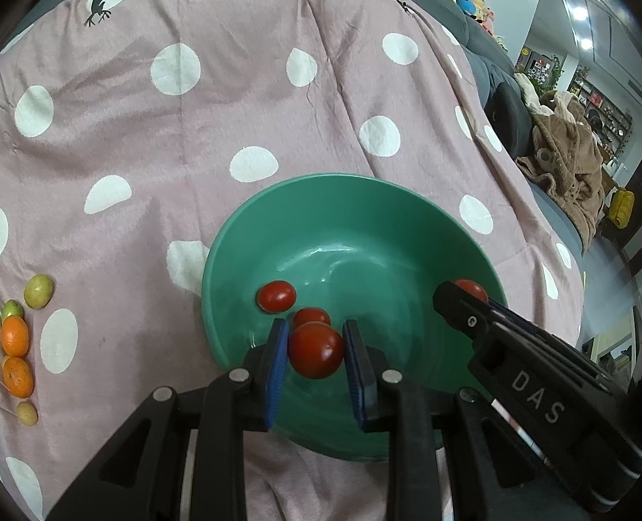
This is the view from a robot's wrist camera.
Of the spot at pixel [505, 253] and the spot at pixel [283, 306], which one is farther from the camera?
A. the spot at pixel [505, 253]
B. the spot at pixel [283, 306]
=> A.
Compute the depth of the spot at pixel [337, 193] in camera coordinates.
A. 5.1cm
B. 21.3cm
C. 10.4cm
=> B.
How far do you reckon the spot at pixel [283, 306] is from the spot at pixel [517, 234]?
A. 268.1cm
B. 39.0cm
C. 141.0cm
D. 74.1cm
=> B.
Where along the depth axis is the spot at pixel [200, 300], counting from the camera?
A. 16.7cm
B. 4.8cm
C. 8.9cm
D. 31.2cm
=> A.
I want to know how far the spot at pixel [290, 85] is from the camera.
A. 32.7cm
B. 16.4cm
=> A.
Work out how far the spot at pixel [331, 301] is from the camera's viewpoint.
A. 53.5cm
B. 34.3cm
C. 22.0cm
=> C.
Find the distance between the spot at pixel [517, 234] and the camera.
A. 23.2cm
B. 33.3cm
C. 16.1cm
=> B.
